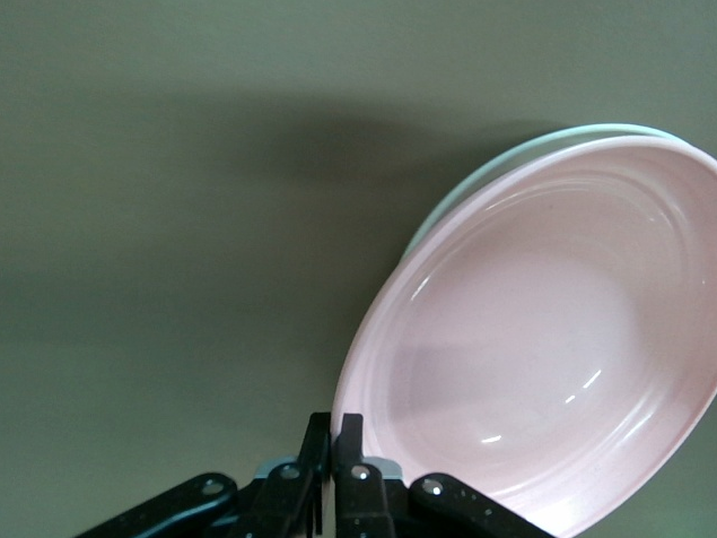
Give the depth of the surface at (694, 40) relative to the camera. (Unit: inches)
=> 8 inches.
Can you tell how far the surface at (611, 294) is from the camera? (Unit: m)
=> 0.17 metres.
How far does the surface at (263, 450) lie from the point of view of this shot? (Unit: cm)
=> 29 centimetres.
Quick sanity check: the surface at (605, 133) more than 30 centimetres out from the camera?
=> Nope.
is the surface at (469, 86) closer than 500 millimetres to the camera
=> Yep.
